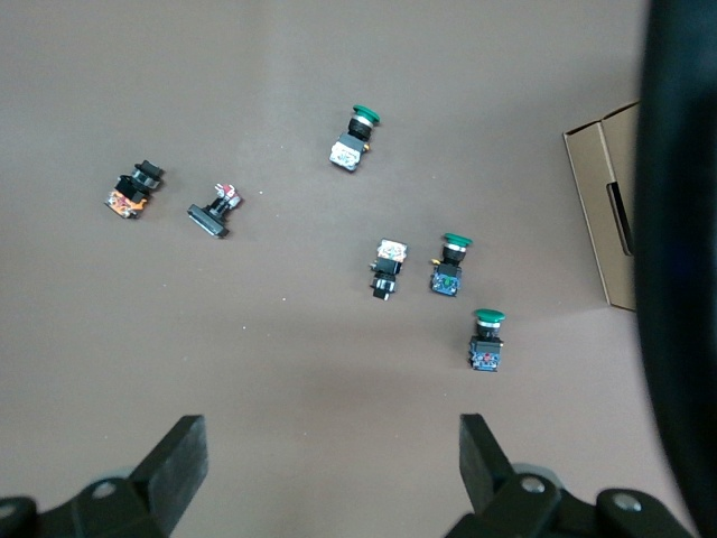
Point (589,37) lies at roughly 56 centimeters from the camera.
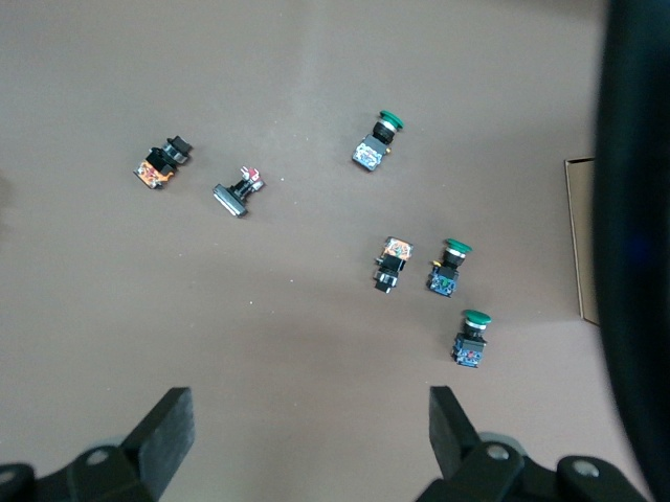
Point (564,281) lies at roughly 60 centimeters from the camera.
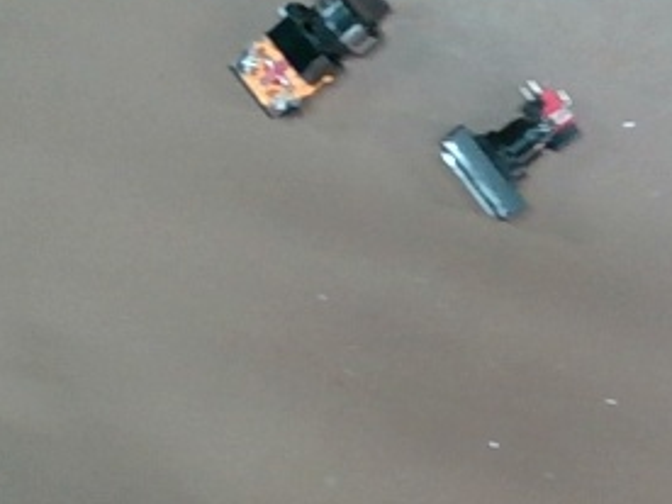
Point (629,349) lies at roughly 47 centimeters from the camera.
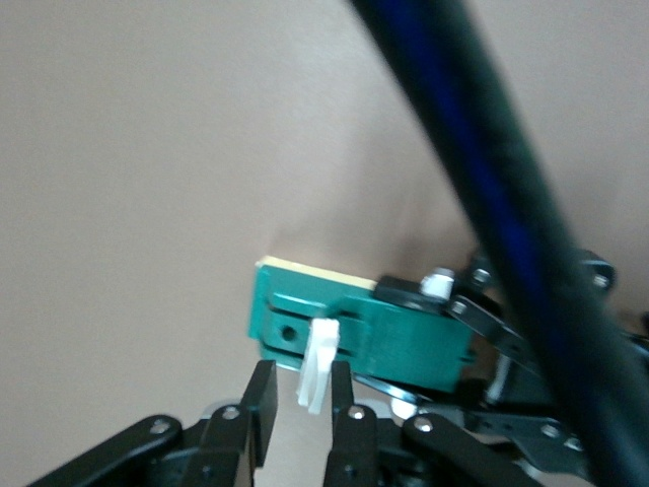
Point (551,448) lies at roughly 17 centimeters from the camera.
